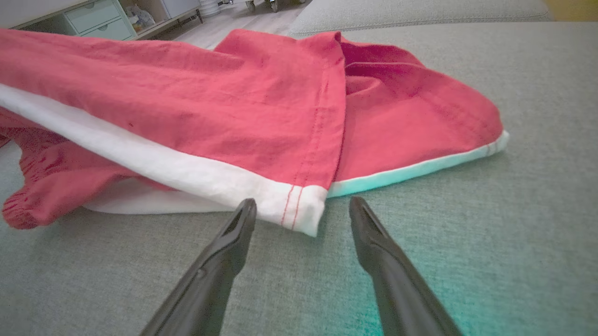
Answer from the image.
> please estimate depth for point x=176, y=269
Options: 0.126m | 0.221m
0.126m
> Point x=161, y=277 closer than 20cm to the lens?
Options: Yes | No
Yes
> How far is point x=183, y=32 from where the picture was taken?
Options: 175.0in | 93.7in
93.7in
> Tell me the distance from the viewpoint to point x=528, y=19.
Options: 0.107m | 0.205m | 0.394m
0.394m
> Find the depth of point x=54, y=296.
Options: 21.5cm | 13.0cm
13.0cm
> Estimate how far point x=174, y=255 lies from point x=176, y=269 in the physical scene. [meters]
0.009m
